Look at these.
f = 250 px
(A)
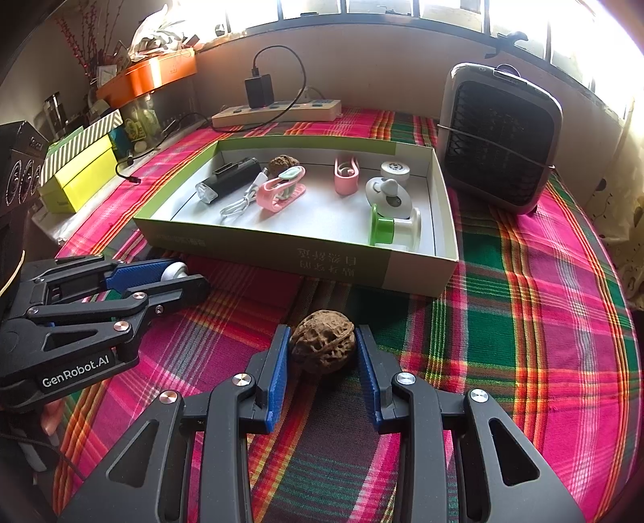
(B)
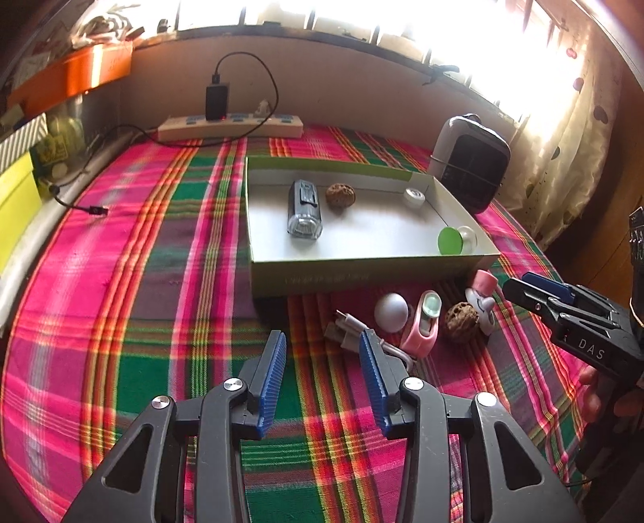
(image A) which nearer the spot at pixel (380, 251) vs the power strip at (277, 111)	the spot at pixel (380, 251)
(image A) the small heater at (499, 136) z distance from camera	14.5 cm
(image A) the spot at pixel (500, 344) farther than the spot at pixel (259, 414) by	4.9 cm
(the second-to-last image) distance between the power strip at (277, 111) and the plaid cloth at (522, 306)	44.4 cm
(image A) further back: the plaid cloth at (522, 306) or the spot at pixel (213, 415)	the plaid cloth at (522, 306)
